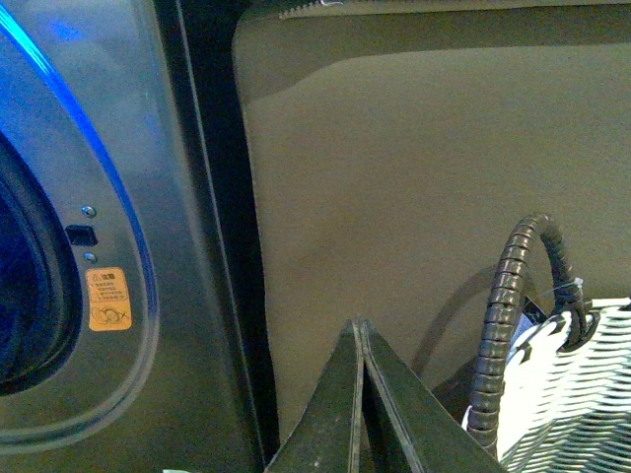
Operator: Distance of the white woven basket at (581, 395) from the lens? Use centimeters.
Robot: 32.7
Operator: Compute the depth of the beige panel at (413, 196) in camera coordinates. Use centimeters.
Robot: 25.3
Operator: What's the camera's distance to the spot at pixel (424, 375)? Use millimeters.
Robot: 336
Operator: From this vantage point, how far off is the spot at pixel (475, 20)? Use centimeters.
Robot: 20.1
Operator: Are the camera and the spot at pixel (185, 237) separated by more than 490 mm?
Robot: Nope
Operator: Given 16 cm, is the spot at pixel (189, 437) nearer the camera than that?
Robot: Nope
